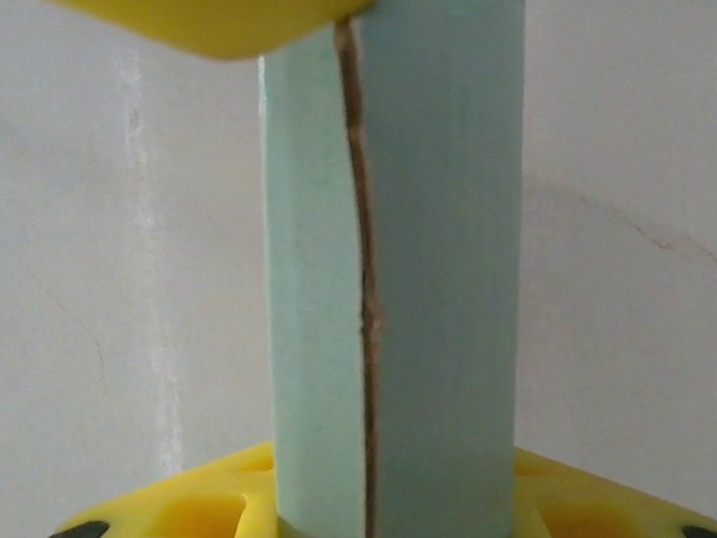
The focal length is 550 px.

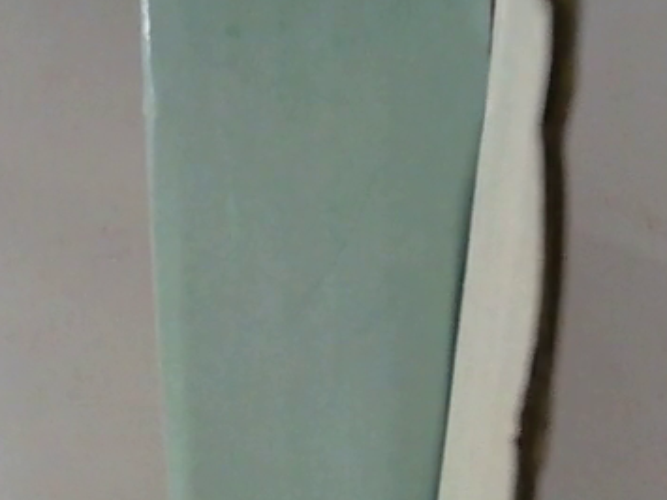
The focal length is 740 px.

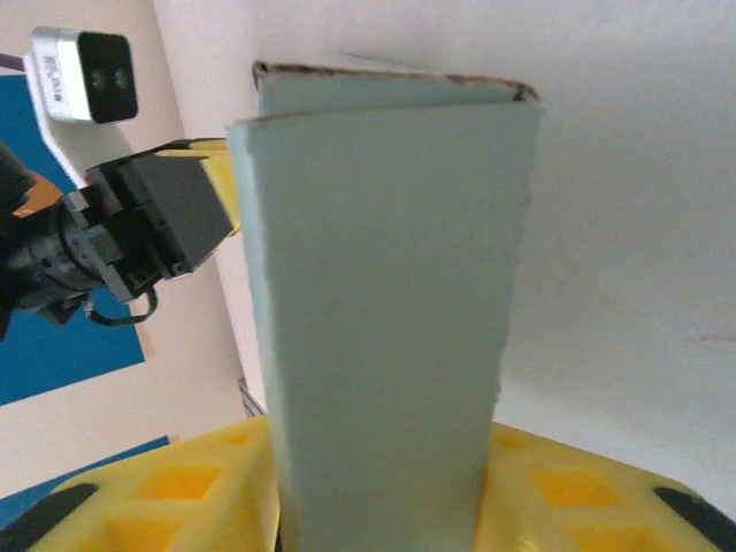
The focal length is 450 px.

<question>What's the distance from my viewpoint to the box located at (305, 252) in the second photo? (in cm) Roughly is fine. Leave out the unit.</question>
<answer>6</answer>
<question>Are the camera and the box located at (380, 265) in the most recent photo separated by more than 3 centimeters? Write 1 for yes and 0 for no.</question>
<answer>1</answer>
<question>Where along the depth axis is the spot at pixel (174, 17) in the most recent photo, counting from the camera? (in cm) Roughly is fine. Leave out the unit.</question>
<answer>51</answer>
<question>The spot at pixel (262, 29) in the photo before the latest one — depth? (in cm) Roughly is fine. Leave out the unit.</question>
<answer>6</answer>
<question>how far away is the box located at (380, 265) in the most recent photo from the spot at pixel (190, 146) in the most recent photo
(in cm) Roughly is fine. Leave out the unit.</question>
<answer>23</answer>
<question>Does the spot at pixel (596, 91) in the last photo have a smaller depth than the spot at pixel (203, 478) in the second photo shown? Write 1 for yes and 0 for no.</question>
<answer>0</answer>
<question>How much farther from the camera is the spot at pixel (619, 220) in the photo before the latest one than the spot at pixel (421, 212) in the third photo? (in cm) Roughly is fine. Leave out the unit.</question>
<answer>14</answer>
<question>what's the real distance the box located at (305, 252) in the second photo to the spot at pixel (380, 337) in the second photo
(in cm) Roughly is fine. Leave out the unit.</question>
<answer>1</answer>
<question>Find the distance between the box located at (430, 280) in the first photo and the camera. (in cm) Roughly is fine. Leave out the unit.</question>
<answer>5</answer>
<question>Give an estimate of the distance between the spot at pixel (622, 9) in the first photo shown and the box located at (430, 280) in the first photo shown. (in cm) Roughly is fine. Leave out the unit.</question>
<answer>17</answer>
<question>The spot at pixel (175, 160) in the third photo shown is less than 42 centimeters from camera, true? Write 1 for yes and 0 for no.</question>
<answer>1</answer>
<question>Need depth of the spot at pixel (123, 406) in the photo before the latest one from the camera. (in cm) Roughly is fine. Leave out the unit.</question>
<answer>19</answer>
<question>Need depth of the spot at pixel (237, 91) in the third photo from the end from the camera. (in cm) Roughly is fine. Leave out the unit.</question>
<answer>19</answer>
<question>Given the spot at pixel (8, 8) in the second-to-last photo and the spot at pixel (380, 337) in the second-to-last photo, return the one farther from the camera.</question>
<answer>spot at pixel (8, 8) in the second-to-last photo</answer>
